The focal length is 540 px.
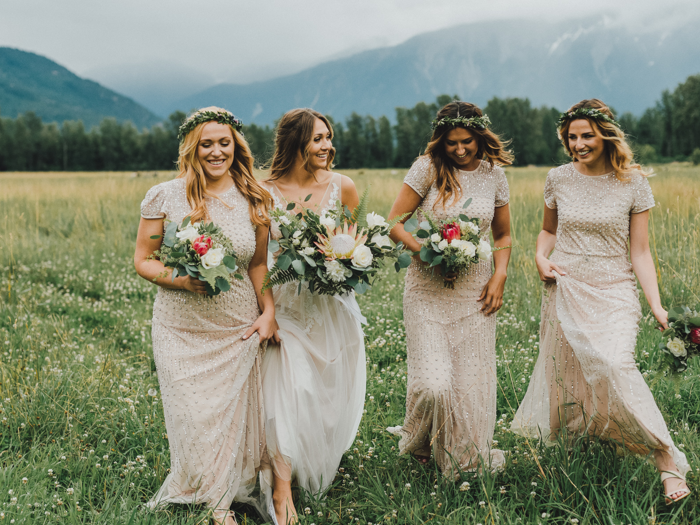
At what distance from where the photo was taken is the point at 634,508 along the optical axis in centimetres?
310

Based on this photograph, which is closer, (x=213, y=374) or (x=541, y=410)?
(x=213, y=374)

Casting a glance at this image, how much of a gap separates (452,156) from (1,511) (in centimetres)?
362

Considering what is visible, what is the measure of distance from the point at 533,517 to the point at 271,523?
1.60 metres

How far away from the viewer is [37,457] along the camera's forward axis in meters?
3.95

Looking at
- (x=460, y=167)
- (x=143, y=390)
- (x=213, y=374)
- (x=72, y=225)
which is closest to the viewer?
(x=213, y=374)

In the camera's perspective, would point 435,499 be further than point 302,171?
No

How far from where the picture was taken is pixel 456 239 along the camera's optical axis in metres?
3.56

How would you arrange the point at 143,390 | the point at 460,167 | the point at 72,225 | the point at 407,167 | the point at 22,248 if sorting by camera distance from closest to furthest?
the point at 460,167
the point at 143,390
the point at 22,248
the point at 72,225
the point at 407,167

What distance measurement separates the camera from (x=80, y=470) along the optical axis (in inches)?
151

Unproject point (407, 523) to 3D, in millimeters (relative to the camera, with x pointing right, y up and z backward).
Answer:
(345, -1586, -3313)

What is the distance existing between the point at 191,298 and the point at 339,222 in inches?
43.2

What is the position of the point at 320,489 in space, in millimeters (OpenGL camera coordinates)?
(-208, -1570, -3729)

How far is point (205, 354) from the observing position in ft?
11.3

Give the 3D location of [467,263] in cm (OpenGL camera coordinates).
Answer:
(78, 0, -358)

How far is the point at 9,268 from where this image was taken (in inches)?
341

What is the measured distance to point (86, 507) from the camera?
338 cm

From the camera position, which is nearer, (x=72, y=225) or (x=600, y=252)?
(x=600, y=252)

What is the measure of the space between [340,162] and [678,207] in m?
70.4

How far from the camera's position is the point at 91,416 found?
449 cm

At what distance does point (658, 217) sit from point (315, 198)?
7.31 meters

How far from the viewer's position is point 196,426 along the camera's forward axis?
3.37 m

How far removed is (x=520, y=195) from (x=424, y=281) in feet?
31.1
